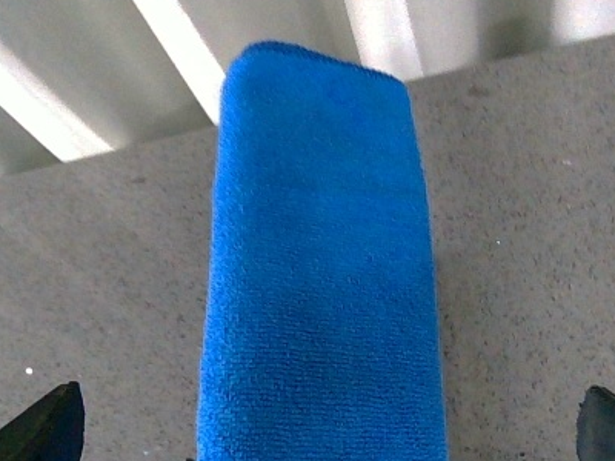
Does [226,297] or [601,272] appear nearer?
[226,297]

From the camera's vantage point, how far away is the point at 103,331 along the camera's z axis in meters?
0.462

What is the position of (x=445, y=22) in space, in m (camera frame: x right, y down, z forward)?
(0.097, -0.147, 0.454)

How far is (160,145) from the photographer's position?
0.547 m

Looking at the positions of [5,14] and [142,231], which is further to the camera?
[142,231]

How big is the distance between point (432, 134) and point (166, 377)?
0.864 feet

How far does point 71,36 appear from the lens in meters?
0.484

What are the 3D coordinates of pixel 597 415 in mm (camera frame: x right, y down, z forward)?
(45, 29, 96)

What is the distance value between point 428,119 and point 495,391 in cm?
21.4

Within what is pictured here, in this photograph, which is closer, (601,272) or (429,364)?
(429,364)

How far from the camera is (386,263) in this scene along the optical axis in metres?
0.277

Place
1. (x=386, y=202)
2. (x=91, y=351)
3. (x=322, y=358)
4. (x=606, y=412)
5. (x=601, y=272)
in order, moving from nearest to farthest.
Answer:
(x=606, y=412), (x=322, y=358), (x=386, y=202), (x=601, y=272), (x=91, y=351)

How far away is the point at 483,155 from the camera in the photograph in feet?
1.460

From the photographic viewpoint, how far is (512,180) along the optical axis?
1.402 ft

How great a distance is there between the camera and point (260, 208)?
0.880 ft

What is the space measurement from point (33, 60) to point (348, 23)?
242 mm

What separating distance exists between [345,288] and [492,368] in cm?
14.9

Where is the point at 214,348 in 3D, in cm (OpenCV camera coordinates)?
(-3.7, 4.6, 23.7)

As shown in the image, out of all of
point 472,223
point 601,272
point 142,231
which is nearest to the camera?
point 601,272

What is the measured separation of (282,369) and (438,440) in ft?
0.232

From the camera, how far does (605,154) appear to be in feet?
1.372

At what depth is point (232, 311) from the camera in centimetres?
24.4

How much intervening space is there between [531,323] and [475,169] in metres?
0.120
